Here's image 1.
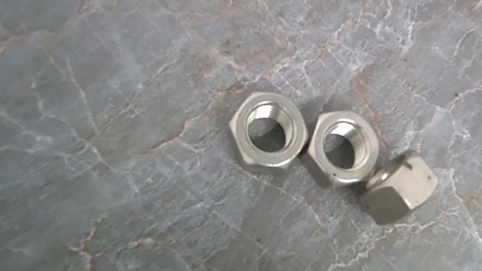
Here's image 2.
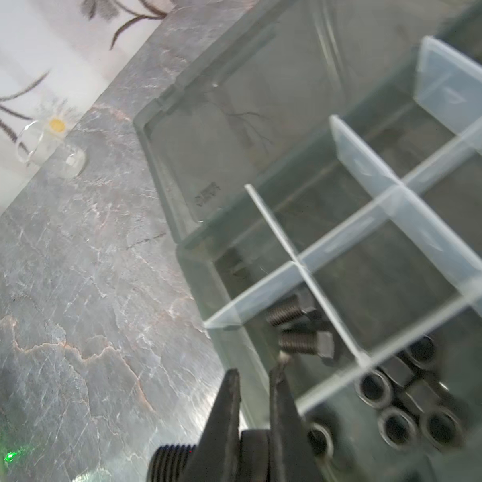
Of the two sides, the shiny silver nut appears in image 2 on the right.
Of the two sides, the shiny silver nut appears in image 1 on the right.
